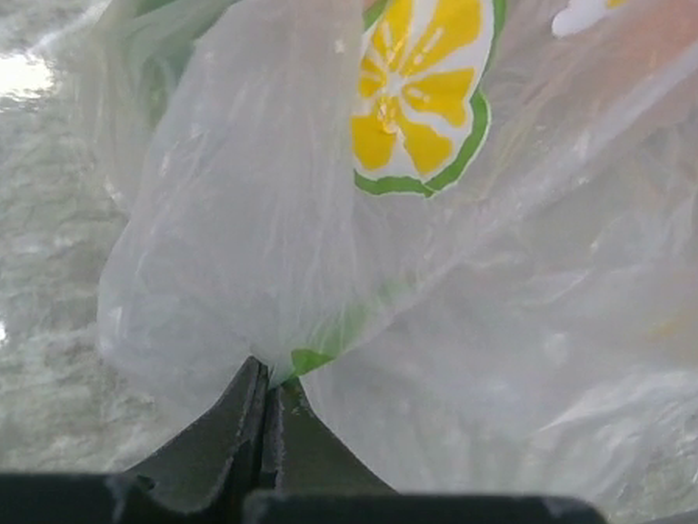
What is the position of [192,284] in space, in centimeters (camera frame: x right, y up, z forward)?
(-6.8, -1.0, 26.0)

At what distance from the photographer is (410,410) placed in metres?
0.330

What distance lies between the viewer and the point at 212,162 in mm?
255

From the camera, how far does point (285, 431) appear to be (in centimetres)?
9.5

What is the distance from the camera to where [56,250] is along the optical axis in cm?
24.7

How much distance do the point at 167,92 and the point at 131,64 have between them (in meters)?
0.018

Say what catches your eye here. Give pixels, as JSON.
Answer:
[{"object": "plastic bag", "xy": [251, 234]}, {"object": "yellow citrus slice", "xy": [424, 63]}]

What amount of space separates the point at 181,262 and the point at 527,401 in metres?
0.220

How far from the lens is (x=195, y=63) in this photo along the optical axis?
24.8 centimetres

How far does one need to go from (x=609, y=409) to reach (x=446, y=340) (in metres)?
0.135

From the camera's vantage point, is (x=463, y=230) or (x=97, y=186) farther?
(x=463, y=230)

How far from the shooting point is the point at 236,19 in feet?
0.805

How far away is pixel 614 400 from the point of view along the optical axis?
38.8 cm

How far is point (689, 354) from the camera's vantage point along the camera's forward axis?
1.328 feet

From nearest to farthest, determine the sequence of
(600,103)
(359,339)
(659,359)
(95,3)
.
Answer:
(95,3) < (359,339) < (600,103) < (659,359)

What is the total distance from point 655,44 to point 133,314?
30.3 cm

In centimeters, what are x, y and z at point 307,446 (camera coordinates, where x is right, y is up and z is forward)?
(-0.6, -2.8, 8.9)

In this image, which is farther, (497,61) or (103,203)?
(497,61)
